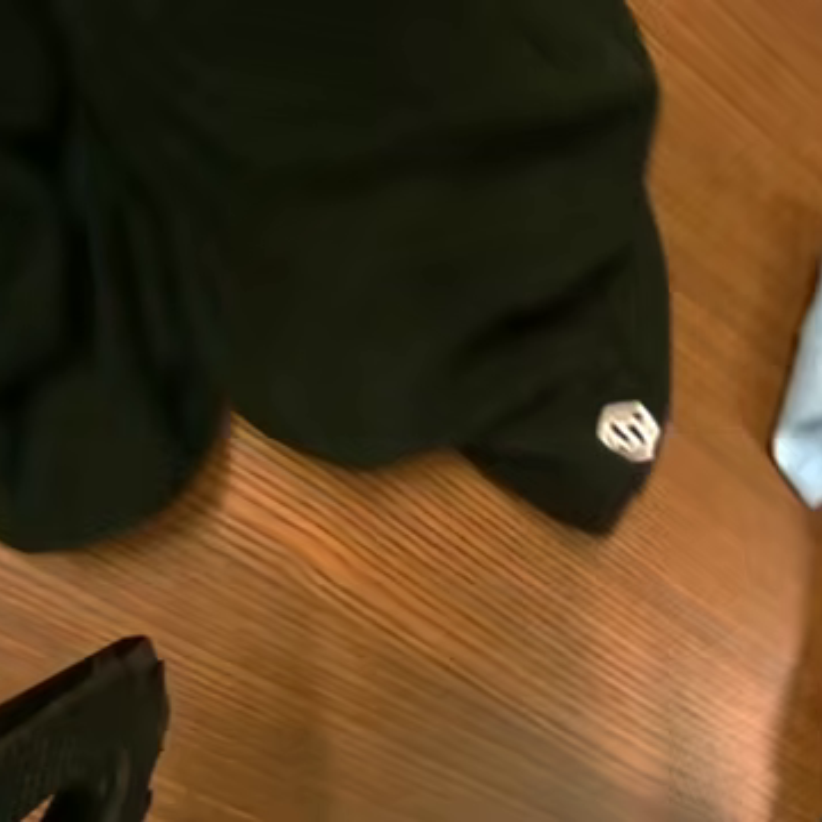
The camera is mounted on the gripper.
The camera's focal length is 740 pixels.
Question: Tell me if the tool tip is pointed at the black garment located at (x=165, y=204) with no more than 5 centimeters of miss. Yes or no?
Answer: no

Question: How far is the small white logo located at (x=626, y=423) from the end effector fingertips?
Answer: 12.6 centimeters

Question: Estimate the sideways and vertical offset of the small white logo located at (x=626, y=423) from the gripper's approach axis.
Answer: right 3.0 centimeters, down 2.5 centimeters

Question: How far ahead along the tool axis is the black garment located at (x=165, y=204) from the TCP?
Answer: 9.0 centimeters

